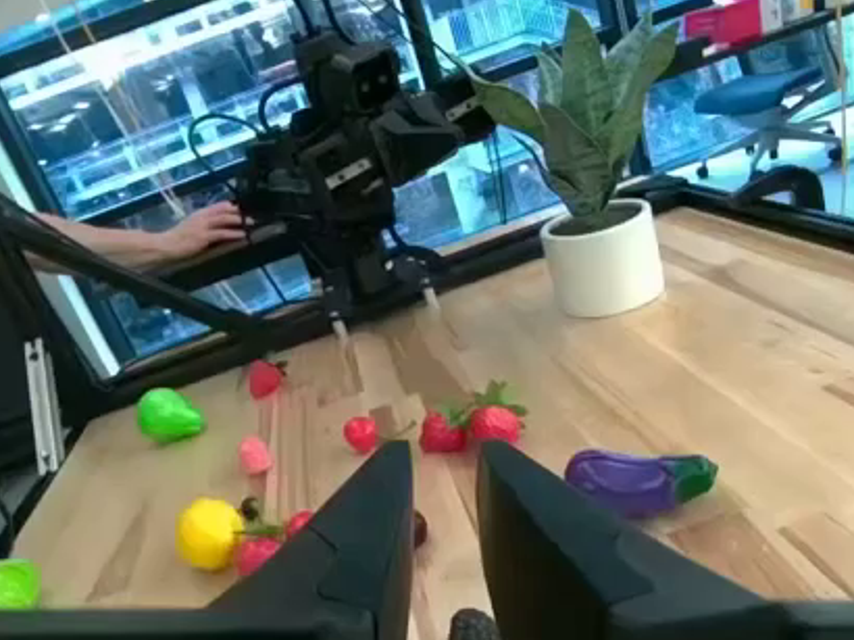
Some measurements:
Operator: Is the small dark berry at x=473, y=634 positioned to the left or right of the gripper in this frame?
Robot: right
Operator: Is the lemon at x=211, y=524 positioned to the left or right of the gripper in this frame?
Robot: left
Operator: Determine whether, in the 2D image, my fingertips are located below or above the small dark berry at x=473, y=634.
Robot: above
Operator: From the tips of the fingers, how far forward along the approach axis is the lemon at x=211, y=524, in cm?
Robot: 26.4 centimetres
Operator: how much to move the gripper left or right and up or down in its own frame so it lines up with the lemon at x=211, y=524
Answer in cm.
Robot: 12.3 centimetres left; 19.4 centimetres down
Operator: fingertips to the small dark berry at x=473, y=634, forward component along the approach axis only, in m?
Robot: 0.141 metres
